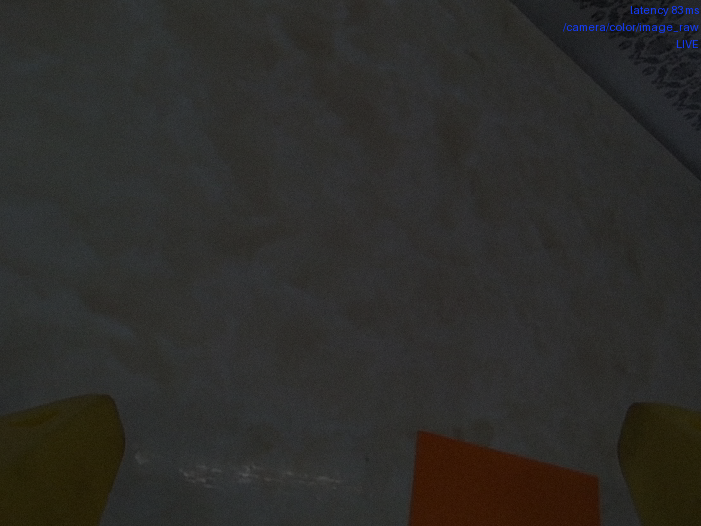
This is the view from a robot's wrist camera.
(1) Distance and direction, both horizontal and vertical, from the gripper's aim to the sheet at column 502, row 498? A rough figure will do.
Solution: right by 3 inches; down by 8 inches
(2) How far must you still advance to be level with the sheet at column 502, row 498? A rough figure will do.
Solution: about 6 inches
